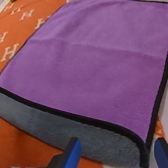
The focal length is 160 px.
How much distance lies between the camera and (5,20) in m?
0.48

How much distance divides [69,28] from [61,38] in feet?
0.10

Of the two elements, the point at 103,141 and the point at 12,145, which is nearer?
the point at 103,141

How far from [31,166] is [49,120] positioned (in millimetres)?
66

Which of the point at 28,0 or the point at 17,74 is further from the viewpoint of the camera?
the point at 28,0

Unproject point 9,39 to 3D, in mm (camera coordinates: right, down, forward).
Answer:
(-200, -117, 376)

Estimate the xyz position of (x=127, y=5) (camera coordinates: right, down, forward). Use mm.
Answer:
(90, -182, 319)

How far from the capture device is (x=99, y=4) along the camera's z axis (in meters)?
0.34

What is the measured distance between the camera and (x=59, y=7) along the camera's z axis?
1.277ft

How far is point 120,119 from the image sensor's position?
0.572ft

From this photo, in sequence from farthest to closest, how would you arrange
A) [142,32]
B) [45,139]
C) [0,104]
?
[142,32], [0,104], [45,139]

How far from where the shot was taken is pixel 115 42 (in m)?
0.25

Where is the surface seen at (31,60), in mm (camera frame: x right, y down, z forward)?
(-100, -44, 284)

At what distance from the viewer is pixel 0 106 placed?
22.9 cm

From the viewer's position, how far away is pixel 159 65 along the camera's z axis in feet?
0.68

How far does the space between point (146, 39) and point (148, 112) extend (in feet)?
0.43

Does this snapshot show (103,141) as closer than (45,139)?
Yes

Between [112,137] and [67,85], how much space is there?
10.7 cm

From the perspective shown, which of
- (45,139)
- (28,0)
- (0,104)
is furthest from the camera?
(28,0)

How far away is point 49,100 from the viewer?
219 mm

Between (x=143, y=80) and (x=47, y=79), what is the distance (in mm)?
142

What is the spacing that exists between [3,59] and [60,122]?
24.5 cm

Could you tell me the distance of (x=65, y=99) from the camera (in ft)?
0.70
